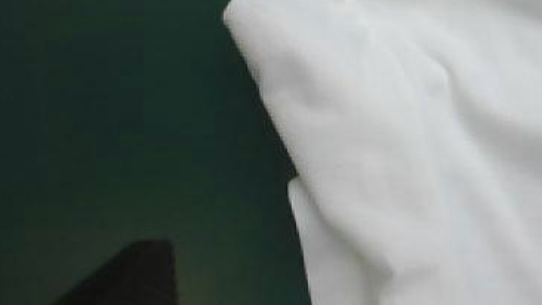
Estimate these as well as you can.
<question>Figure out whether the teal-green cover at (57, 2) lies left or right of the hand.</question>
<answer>In this image, the teal-green cover at (57, 2) sits on the gripper's left.</answer>
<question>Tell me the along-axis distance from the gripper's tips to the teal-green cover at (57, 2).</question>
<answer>To be level with the teal-green cover at (57, 2), the gripper must still advance 23.9 centimeters.</answer>
